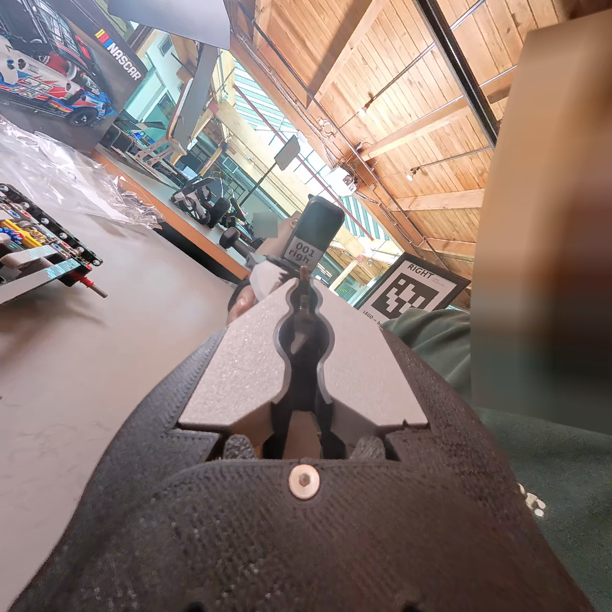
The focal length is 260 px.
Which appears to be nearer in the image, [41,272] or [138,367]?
[41,272]

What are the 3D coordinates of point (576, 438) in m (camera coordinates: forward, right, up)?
(0.202, 0.212, -0.104)

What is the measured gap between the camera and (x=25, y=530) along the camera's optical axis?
10.9cm

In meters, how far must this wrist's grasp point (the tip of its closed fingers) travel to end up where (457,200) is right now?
4.671

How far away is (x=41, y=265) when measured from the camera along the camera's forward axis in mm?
188

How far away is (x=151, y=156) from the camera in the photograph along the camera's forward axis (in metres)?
1.174

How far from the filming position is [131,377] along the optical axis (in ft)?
0.705

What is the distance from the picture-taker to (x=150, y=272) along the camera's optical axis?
41.1cm

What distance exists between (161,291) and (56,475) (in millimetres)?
294

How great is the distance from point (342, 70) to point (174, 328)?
4833mm

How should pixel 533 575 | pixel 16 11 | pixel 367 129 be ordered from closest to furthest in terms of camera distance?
pixel 533 575, pixel 16 11, pixel 367 129

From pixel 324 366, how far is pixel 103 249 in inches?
16.40

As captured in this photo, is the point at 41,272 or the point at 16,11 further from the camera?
the point at 16,11

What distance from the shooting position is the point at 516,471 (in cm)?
20.8

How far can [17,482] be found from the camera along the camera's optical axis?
11.9cm

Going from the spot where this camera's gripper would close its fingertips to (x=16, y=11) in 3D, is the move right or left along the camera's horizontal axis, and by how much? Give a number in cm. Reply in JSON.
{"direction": "left", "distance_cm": 37.9}

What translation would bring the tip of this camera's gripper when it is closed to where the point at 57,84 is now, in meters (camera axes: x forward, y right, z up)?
(0.264, -0.403, 0.344)

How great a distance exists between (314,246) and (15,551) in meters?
0.288

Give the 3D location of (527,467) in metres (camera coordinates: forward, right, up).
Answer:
(0.206, 0.178, -0.130)

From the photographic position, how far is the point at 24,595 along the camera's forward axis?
0.040m

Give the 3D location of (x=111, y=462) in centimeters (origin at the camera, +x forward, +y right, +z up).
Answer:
(5.7, -4.3, -3.4)

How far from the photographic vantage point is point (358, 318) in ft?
0.335

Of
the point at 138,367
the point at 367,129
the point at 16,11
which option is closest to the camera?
the point at 138,367

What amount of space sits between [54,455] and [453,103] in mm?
4032

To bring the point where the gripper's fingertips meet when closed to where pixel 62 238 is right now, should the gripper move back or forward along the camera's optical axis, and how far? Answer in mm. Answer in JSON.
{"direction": "forward", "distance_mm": 85}

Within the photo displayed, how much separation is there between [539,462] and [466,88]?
3091mm

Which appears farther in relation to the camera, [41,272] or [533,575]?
[41,272]
